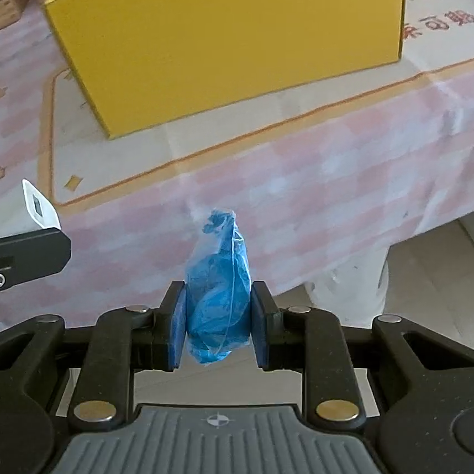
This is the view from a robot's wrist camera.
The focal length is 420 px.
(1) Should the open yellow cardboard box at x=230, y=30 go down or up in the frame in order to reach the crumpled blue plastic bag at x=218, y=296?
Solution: down
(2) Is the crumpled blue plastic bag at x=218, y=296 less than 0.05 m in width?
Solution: Yes.
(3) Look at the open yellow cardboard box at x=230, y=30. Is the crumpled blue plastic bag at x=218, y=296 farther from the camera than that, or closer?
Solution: closer
